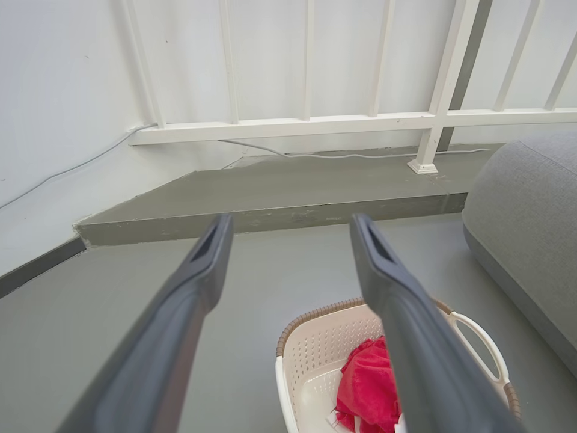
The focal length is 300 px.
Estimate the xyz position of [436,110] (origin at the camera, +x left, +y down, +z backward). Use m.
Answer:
(-0.421, -0.301, -0.826)

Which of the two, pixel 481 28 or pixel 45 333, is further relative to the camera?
pixel 481 28

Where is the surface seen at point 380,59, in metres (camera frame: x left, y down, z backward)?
(-0.230, -0.394, -0.722)

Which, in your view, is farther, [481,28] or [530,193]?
[481,28]

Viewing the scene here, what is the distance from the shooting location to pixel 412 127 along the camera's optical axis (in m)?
0.838

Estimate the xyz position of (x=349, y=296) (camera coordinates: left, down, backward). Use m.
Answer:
(-0.133, 0.174, -0.648)

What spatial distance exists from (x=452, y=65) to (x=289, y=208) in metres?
0.573

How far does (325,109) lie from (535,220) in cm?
69.2

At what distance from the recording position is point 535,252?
0.496 metres

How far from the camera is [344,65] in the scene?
916 mm

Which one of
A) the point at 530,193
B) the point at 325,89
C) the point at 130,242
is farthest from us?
the point at 325,89

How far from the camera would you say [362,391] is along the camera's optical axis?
0.434 m

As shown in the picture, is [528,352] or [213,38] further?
[213,38]

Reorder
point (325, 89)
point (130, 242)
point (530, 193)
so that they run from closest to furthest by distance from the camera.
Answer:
point (530, 193)
point (130, 242)
point (325, 89)

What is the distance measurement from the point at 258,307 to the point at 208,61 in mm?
698

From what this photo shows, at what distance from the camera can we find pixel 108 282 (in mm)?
677

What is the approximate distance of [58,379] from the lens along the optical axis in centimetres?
50.1

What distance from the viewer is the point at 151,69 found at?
2.324 feet

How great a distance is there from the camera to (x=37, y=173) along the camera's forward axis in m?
0.603

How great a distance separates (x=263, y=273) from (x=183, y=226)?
0.255 metres

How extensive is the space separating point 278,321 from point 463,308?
1.271 feet

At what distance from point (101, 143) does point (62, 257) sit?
1.006ft

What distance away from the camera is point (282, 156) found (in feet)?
3.387
